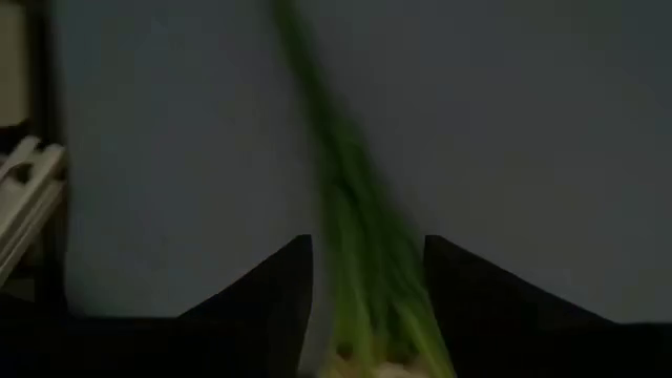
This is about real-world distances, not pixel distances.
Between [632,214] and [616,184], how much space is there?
0.055 feet

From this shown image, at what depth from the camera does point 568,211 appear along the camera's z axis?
144mm

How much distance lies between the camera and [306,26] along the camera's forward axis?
129 mm

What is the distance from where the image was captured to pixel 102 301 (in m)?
0.196

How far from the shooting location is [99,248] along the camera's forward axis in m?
0.181

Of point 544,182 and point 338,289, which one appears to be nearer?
point 544,182

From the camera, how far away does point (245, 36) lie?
133 millimetres

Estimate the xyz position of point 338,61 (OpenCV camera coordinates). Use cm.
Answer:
(0.0, -5.0, 13.3)

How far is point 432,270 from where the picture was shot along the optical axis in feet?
0.322

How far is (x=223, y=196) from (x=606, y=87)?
16.3cm

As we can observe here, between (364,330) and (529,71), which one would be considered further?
(364,330)

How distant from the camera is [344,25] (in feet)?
0.419

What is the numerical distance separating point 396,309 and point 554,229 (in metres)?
0.078

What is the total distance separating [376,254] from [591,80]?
0.107m

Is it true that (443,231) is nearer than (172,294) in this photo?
Yes

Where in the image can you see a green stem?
[357, 264]

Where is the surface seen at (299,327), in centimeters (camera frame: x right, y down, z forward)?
(-1.0, 3.4, 8.6)

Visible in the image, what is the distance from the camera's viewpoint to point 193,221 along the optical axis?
0.168 m
